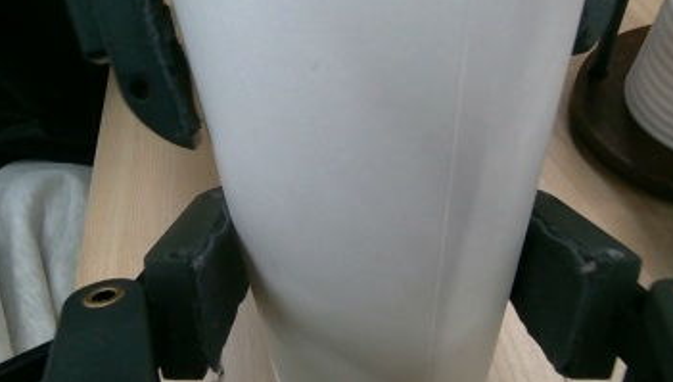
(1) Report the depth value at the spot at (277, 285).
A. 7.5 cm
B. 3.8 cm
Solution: A. 7.5 cm
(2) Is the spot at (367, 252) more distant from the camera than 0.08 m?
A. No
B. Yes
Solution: A. No
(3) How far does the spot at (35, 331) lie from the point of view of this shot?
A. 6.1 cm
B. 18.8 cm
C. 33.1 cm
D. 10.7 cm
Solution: B. 18.8 cm
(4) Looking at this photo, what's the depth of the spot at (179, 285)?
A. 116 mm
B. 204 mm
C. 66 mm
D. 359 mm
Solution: C. 66 mm
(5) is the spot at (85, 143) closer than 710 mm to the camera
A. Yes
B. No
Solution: A. Yes
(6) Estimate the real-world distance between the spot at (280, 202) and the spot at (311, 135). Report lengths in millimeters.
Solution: 13 mm
